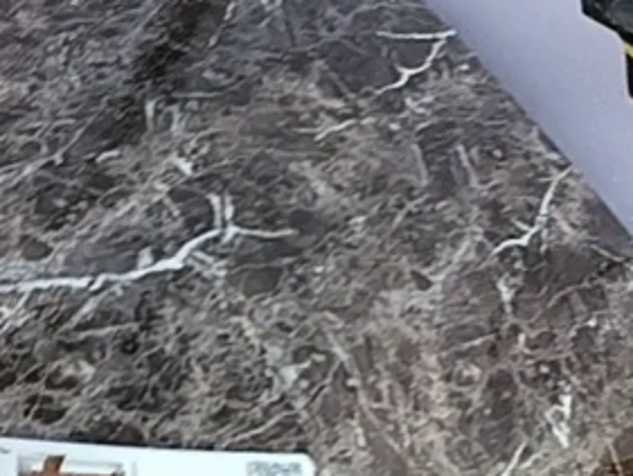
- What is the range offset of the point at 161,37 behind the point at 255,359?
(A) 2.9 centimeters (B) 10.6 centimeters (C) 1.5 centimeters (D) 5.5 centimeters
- (B)
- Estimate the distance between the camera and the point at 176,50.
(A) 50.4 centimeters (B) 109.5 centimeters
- (A)
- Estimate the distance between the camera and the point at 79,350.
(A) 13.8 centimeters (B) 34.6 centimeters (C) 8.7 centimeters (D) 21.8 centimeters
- (B)
